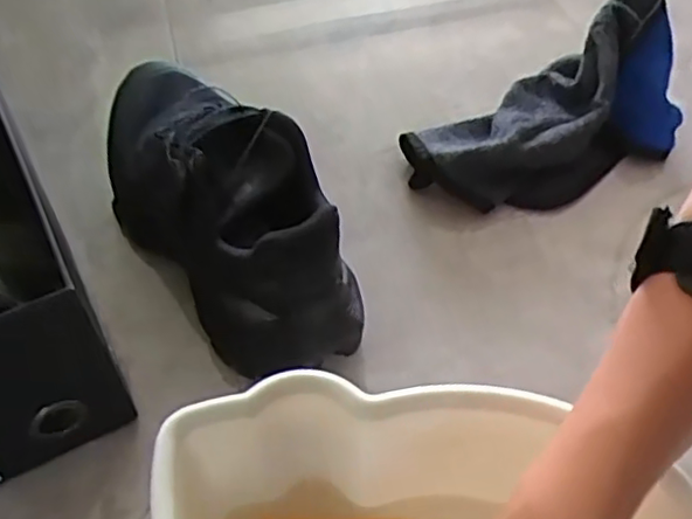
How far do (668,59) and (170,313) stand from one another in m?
0.41

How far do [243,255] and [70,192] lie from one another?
8.50 inches

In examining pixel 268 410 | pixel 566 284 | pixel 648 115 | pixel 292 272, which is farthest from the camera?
pixel 648 115

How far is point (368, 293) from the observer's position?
471 mm

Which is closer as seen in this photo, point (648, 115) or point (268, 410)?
point (268, 410)

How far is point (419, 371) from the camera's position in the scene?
446 millimetres

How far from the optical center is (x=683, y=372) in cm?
24.4

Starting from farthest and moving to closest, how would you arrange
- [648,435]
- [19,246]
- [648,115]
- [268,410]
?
[648,115] > [19,246] > [268,410] > [648,435]

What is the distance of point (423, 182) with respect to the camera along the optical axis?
1.772 feet

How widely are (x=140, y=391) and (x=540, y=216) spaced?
11.62 inches

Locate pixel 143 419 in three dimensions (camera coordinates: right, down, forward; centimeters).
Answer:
(-11.7, 9.2, 42.2)

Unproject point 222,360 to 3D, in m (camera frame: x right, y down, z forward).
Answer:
(-0.075, 0.062, 0.446)

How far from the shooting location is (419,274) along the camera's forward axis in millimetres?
488

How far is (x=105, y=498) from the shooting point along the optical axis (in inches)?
15.50

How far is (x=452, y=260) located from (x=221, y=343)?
6.58 inches

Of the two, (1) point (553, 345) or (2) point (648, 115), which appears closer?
(1) point (553, 345)

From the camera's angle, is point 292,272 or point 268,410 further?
point 292,272

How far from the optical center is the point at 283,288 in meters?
0.38

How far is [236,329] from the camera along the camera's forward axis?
0.42 meters

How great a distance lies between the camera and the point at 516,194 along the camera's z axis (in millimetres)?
535

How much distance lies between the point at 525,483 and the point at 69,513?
0.26 metres

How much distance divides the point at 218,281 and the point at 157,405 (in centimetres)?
8.7

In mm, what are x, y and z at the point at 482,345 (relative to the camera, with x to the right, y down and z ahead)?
(85, 54, 460)
